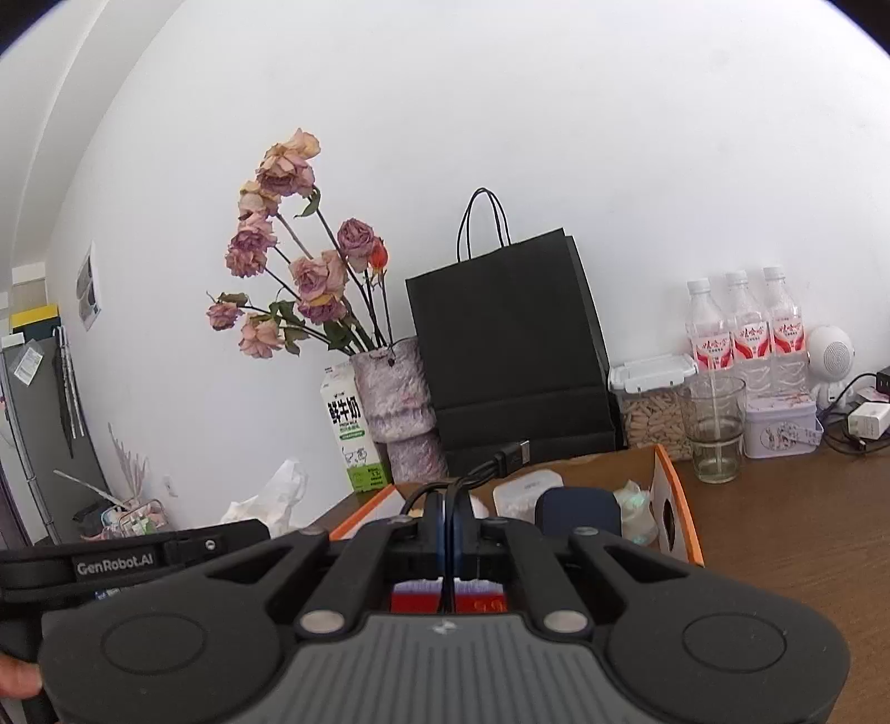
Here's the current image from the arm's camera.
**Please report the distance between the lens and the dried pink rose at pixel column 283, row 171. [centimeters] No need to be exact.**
39 cm.

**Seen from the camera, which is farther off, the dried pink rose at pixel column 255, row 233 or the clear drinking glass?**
The dried pink rose.

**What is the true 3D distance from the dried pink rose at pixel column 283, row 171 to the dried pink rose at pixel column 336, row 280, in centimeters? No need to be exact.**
18 cm.

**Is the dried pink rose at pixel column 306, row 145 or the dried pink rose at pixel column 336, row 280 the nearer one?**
The dried pink rose at pixel column 306, row 145.

